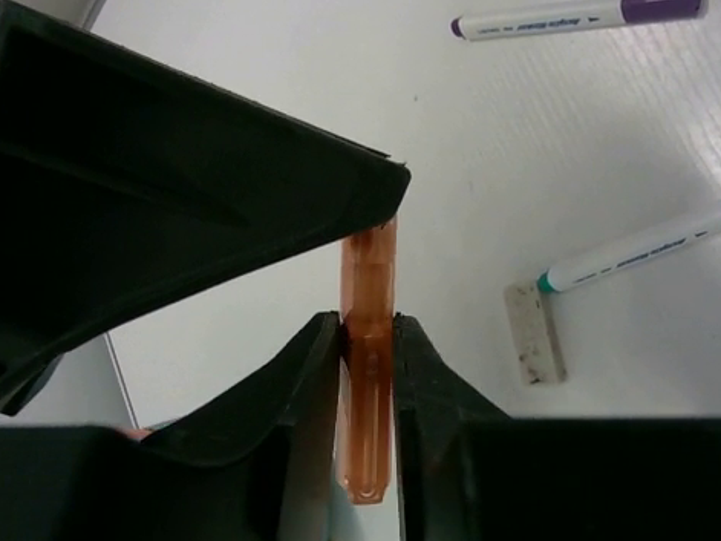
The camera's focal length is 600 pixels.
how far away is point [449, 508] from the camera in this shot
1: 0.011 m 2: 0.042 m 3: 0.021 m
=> 2
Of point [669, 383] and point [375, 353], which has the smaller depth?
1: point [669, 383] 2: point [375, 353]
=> 2
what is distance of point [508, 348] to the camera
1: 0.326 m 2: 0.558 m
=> 1
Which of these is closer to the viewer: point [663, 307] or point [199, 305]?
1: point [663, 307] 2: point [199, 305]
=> 1
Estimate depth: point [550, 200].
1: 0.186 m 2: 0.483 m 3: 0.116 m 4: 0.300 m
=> 4
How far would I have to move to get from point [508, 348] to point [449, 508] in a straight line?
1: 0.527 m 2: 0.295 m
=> 2
